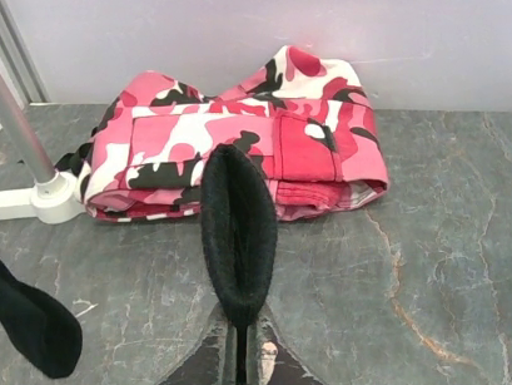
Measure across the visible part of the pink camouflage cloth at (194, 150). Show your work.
Actual size ≈ 32.2 cm
Edges: (77, 172), (374, 118)
Size in pixels = √((374 − 77)² + (172 − 118)²) = 302 px
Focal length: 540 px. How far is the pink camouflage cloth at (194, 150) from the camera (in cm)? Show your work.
Depth = focal length × actual size ÷ size in pixels = 540 × 32.2 ÷ 302 = 57.6 cm
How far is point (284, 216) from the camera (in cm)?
51.0
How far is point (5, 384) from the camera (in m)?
0.442
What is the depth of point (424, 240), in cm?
47.9
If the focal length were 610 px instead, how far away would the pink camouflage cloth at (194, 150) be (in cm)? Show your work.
Depth = focal length × actual size ÷ size in pixels = 610 × 32.2 ÷ 302 = 65.0 cm
